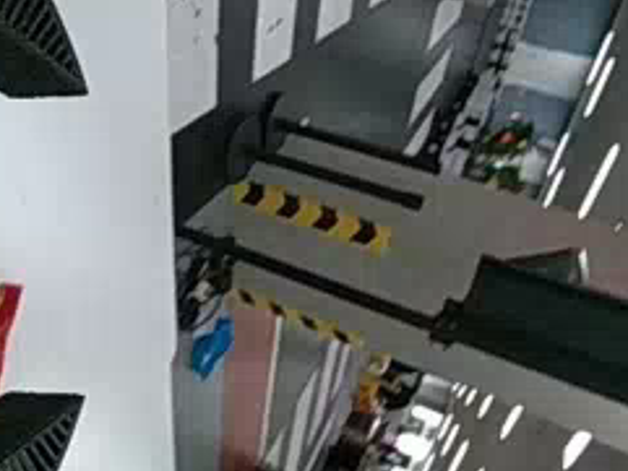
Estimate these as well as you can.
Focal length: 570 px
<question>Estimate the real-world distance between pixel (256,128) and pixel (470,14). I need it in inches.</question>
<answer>293.1 in</answer>
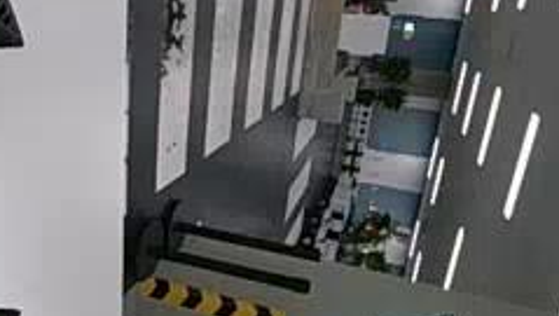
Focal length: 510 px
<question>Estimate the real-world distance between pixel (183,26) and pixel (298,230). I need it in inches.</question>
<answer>268.9 in</answer>
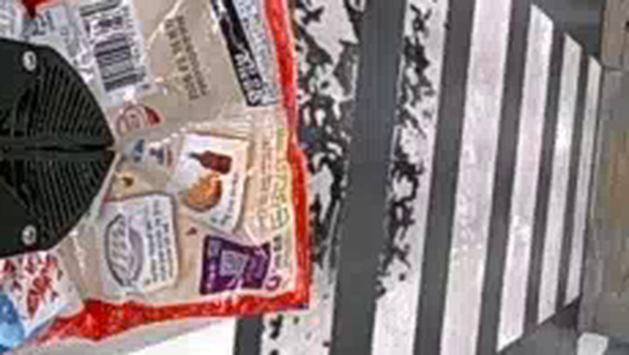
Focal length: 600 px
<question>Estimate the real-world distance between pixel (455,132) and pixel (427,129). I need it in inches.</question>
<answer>12.4 in</answer>
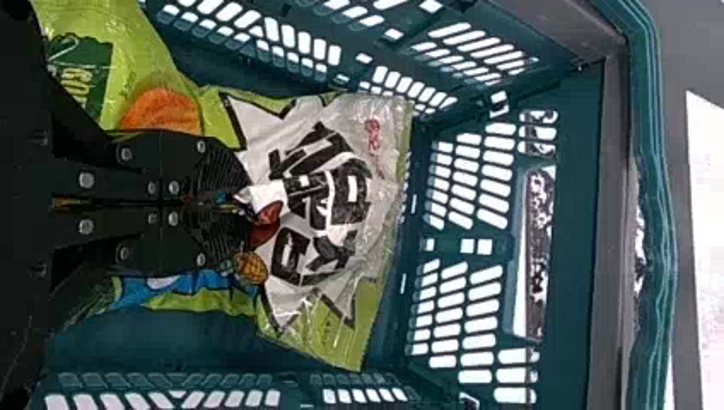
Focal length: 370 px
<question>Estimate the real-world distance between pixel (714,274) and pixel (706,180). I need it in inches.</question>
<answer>22.6 in</answer>
